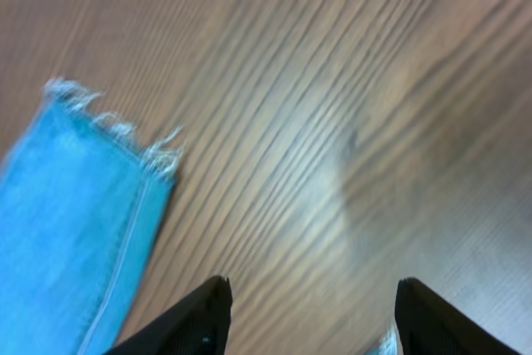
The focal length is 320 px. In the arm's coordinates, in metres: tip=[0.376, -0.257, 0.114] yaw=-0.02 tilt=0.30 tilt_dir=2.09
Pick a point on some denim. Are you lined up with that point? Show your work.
Denim: pixel (86, 185)
Where the gripper would land: (342, 197)
Gap right in the image ≈ -0.204 m
Gap up in the image ≈ -0.001 m
Image right, in the arm's axes = (cos(yaw), sin(yaw)) = (cos(-0.02), sin(-0.02)) = (1.000, -0.020)
Image up, in the arm's axes = (-sin(yaw), cos(yaw)) = (0.020, 1.000)
Move = gap right × image right + gap up × image up = -0.204 × (1.000, -0.020) + (-0.001) × (0.020, 1.000) = (-0.204, 0.003) m
Target = tip + move = (0.376, -0.257) + (-0.204, 0.003) = (0.172, -0.254) m
Distance to move = √((-0.204)² + 0.003²) = 0.204 m
Lined up (within 0.02 m)? 0.204 ≥ 0.02, so no
